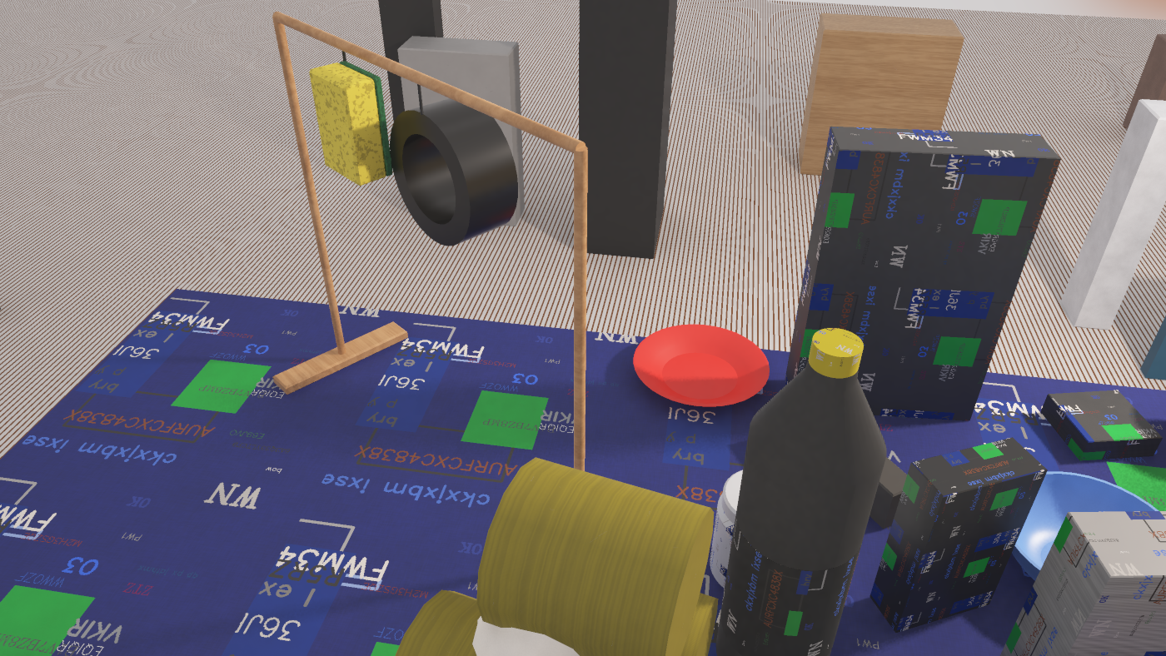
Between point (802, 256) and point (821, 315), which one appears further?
point (802, 256)

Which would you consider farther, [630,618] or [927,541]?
[927,541]

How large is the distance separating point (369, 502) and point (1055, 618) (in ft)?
1.909

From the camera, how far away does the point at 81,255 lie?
250.7 cm

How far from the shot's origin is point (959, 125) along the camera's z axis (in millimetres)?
3353

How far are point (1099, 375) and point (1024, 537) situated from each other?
1.533m

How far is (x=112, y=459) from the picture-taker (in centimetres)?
87.8

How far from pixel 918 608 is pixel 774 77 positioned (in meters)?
3.415

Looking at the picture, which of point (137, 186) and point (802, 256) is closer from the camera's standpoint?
point (802, 256)

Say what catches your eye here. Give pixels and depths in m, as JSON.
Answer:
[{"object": "plate", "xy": [701, 365], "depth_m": 1.004}]

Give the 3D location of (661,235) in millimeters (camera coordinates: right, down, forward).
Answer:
(239, -282, 2623)

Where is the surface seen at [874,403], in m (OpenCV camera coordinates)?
(0.313, 0.081, 0.930)

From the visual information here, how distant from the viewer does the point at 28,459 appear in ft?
2.876

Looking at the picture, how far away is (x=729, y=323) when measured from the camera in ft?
7.352

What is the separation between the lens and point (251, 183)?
9.509ft

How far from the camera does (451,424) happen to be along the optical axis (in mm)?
924

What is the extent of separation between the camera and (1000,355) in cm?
213.3

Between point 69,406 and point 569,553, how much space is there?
0.781m
